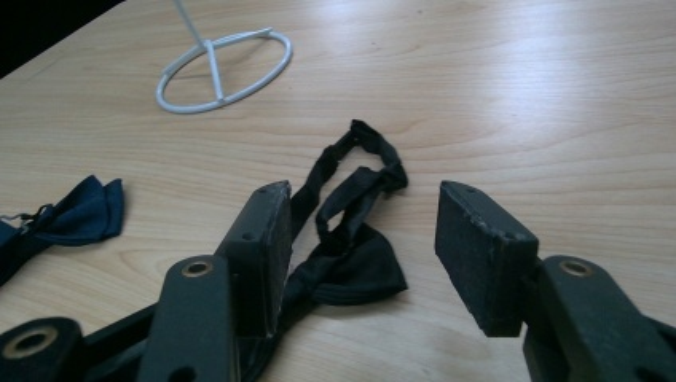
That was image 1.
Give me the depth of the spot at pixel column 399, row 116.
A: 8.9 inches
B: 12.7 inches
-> A: 8.9 inches
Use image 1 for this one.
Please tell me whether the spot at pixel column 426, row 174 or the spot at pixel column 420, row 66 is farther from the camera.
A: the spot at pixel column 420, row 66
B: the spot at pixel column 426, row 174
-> A: the spot at pixel column 420, row 66
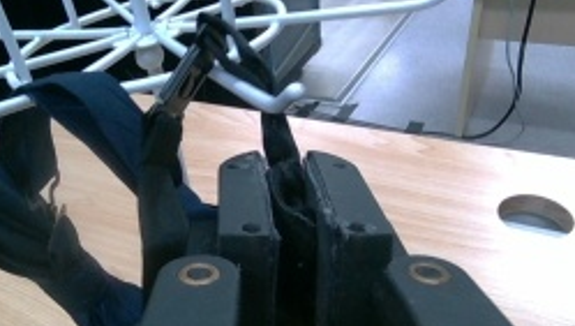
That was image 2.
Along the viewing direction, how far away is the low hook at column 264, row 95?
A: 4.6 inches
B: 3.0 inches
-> A: 4.6 inches
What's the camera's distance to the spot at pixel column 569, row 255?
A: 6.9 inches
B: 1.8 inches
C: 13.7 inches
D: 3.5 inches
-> C: 13.7 inches
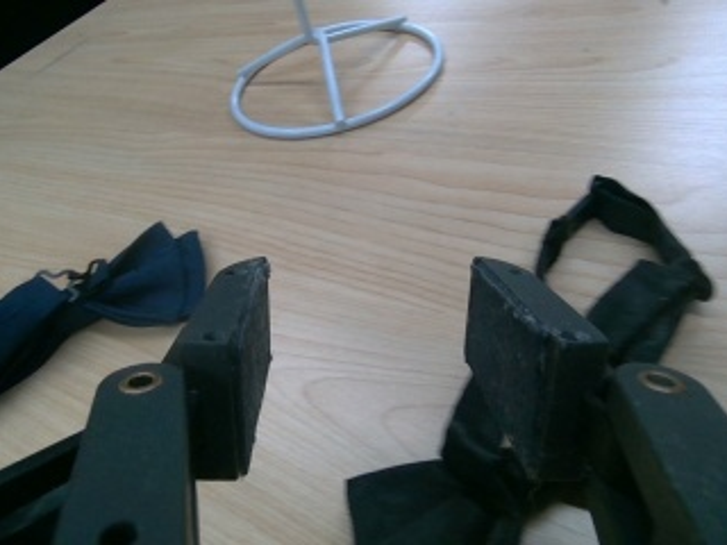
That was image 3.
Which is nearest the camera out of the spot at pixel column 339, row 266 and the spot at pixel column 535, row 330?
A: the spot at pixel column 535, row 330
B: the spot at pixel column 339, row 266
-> A: the spot at pixel column 535, row 330
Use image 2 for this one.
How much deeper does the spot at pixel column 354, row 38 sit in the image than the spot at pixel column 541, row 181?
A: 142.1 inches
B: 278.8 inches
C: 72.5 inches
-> C: 72.5 inches
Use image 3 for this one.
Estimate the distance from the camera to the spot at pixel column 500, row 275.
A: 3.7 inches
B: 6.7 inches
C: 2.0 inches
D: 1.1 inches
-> A: 3.7 inches
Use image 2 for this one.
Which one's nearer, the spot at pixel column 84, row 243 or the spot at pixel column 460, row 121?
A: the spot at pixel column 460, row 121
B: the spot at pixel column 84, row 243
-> B: the spot at pixel column 84, row 243
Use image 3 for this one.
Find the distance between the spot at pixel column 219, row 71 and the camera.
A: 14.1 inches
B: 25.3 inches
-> A: 14.1 inches
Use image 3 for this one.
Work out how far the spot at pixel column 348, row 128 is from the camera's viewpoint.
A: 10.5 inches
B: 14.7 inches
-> A: 10.5 inches
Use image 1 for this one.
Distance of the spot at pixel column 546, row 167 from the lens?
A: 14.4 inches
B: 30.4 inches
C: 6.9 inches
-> C: 6.9 inches
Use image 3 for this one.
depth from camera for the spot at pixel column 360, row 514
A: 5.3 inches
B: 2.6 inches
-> A: 5.3 inches
